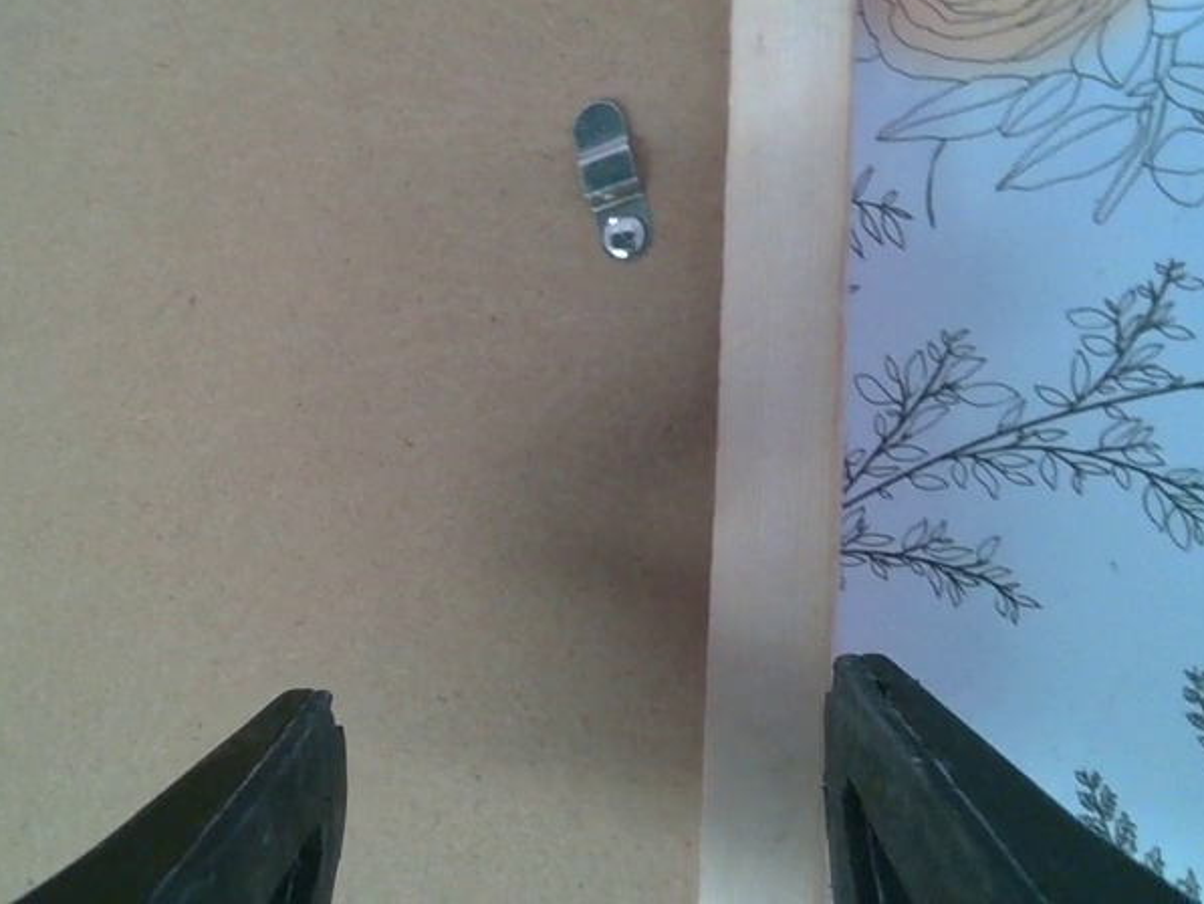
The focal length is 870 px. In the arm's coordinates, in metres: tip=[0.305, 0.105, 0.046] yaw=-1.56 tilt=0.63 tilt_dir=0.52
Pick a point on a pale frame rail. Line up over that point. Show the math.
Pale frame rail: at (779, 340)
Going straight down, the gripper lands at: (633, 675)
Offset right in the picture ≈ 0.024 m
Offset up in the picture ≈ 0.045 m
Picture right, in the arm's axes = (cos(yaw), sin(yaw)) = (cos(-1.56), sin(-1.56)) = (0.011, -1.000)
Picture up, in the arm's axes = (-sin(yaw), cos(yaw)) = (1.000, 0.011)
Move = offset right × picture right + offset up × picture up = 0.024 × (0.011, -1.000) + 0.045 × (1.000, 0.011) = (0.045, -0.024) m
Target = tip + move = (0.305, 0.105) + (0.045, -0.024) = (0.350, 0.081) m
Length of the move = √(0.045² + (-0.024)²) = 0.051 m
Lined up to begin with (within 0.02 m)? 0.051 ≥ 0.02, so no
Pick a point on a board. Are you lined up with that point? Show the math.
Board: at (174, 340)
Going straight down, the gripper lands at: (633, 675)
Offset right in the picture ≈ -0.086 m
Offset up in the picture ≈ 0.057 m
Picture right, in the arm's axes = (cos(yaw), sin(yaw)) = (cos(-1.56), sin(-1.56)) = (0.011, -1.000)
Picture up, in the arm's axes = (-sin(yaw), cos(yaw)) = (1.000, 0.011)
Move = offset right × picture right + offset up × picture up = -0.086 × (0.011, -1.000) + 0.057 × (1.000, 0.011) = (0.056, 0.087) m
Target = tip + move = (0.305, 0.105) + (0.056, 0.087) = (0.361, 0.192) m
Length of the move = √(0.056² + 0.087²) = 0.103 m
Lined up (within 0.02 m)? 0.103 ≥ 0.02, so no
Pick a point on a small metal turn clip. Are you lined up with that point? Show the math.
Small metal turn clip: at (612, 182)
Going straight down, the gripper lands at: (633, 675)
Offset right in the picture ≈ 0.001 m
Offset up in the picture ≈ 0.072 m
Picture right, in the arm's axes = (cos(yaw), sin(yaw)) = (cos(-1.56), sin(-1.56)) = (0.011, -1.000)
Picture up, in the arm's axes = (-sin(yaw), cos(yaw)) = (1.000, 0.011)
Move = offset right × picture right + offset up × picture up = 0.001 × (0.011, -1.000) + 0.072 × (1.000, 0.011) = (0.072, 0.000) m
Target = tip + move = (0.305, 0.105) + (0.072, 0.000) = (0.377, 0.105) m
Length of the move = √(0.072² + 0.000²) = 0.072 m
Lined up (within 0.02 m)? 0.072 ≥ 0.02, so no
